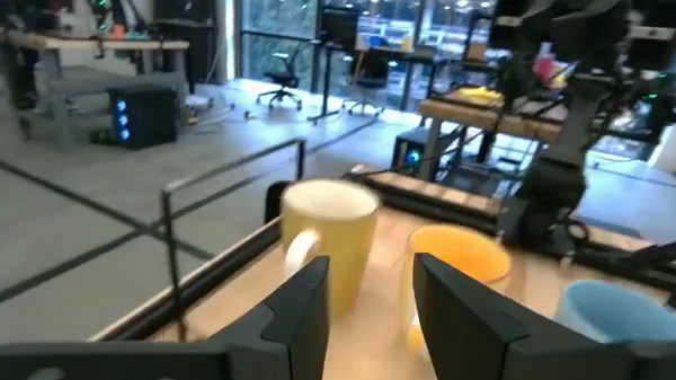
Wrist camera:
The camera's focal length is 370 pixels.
How far left or right should I steer the arm to line up with the yellow mug at (328, 244)?
=> For the yellow mug at (328, 244): 0.7 inches left.
The yellow mug at (328, 244) — how far ahead of the fingertips along the approach axis?
=> Still 7.5 inches.
